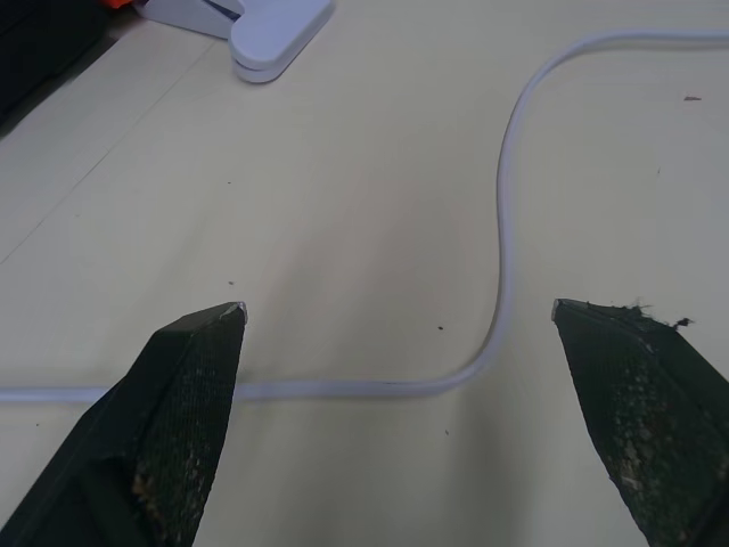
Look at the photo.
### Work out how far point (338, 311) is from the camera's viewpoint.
6.4 inches

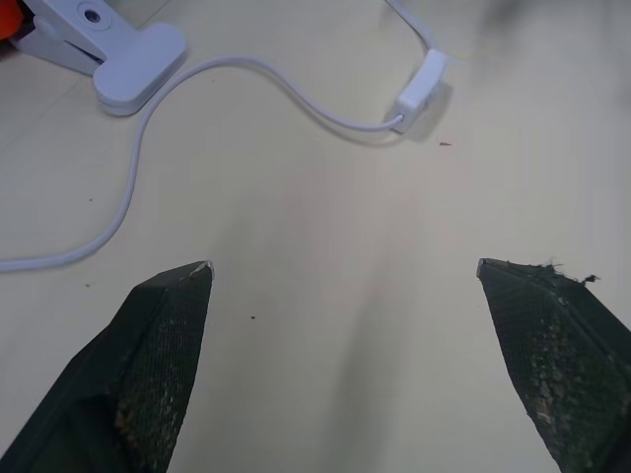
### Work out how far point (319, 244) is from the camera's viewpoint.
8.0 inches

